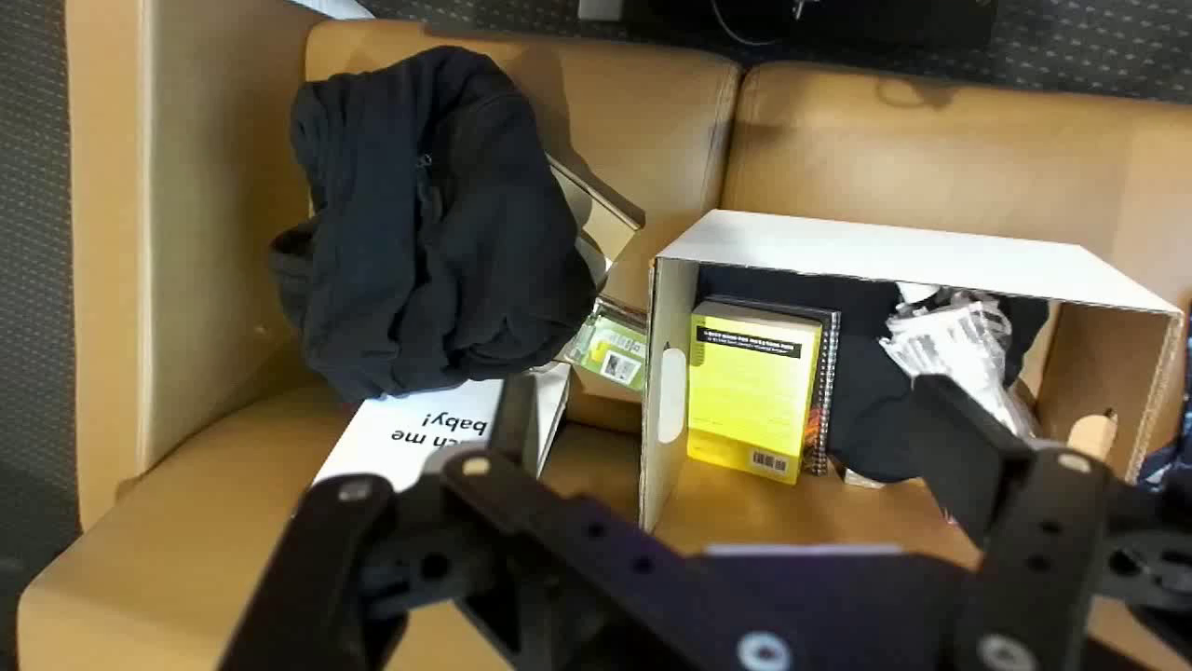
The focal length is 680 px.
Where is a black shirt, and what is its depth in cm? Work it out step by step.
Location: (428, 241)
Edges: (377, 70), (463, 382)
Size in pixels = sqrt((463 - 377)**2 + (382 - 70)**2) = 324 px
Actual size ~ 35.1 cm
Distance from the camera = focal length * actual size / size in pixels = 680 * 35.1 / 324 = 73.7 cm
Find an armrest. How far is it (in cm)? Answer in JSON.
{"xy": [224, 234], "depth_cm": 80.7}
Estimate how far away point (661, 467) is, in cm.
72.7
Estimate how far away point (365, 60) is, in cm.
88.5
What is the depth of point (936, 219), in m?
0.764
